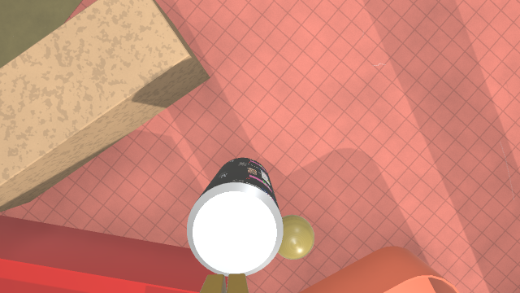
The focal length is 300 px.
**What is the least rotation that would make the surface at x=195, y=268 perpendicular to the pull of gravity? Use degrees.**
90 deg

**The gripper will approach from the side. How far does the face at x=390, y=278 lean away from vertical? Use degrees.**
0 deg

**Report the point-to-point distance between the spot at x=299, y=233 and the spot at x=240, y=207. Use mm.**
118mm

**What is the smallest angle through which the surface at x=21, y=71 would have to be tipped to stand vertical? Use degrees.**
90 deg

